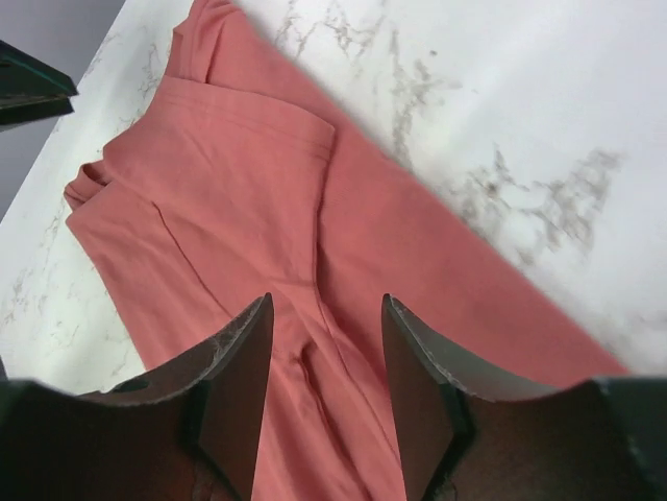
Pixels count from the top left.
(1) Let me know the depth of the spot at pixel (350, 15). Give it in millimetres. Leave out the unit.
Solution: 266
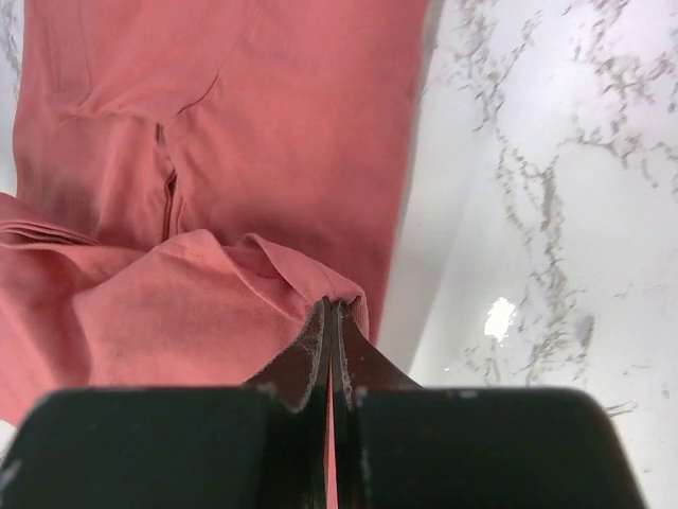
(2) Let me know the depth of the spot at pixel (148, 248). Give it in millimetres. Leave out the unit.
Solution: 227
